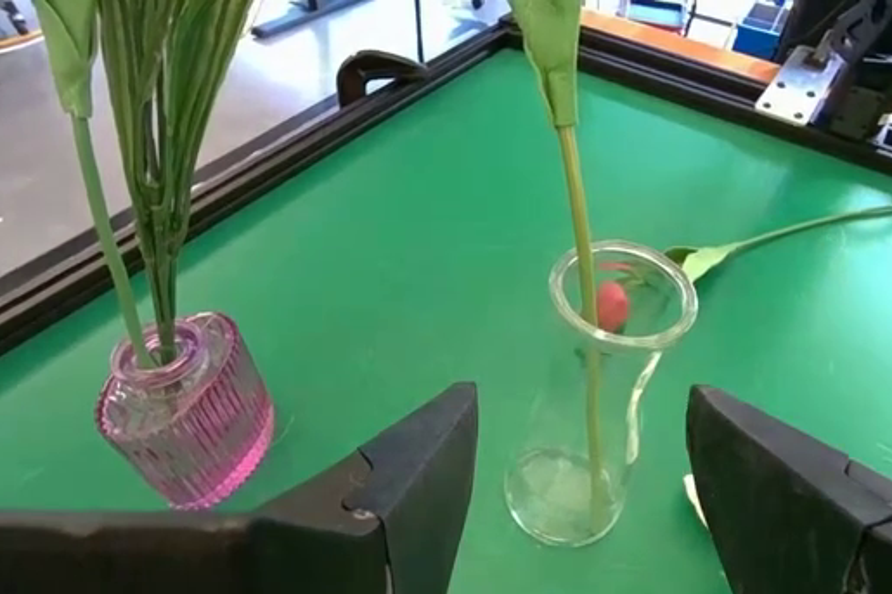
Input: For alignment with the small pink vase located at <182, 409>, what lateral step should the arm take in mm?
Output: left: 148
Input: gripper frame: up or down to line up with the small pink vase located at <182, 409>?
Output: down
